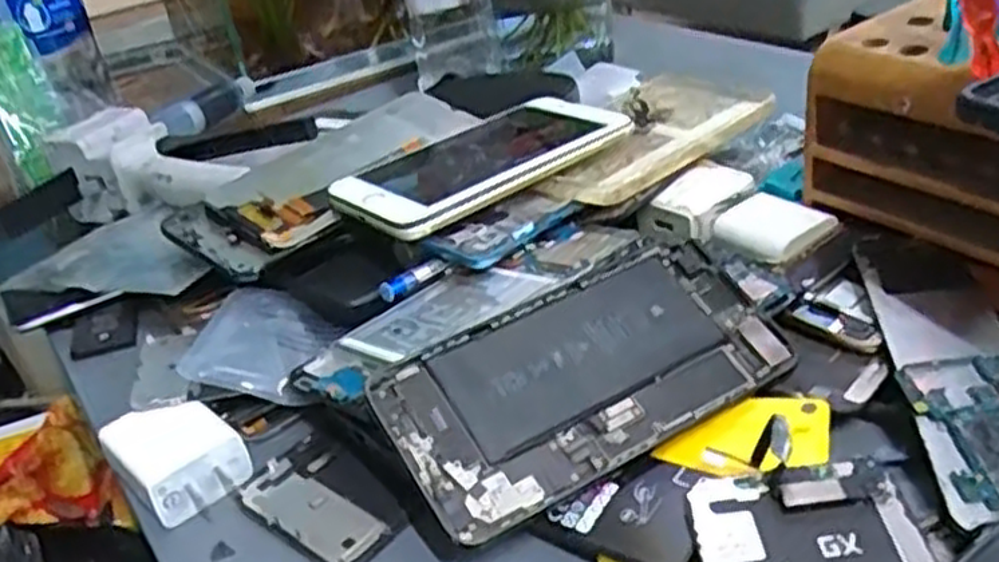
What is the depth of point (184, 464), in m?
0.351
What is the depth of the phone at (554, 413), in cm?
33.8
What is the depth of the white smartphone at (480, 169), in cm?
47.8
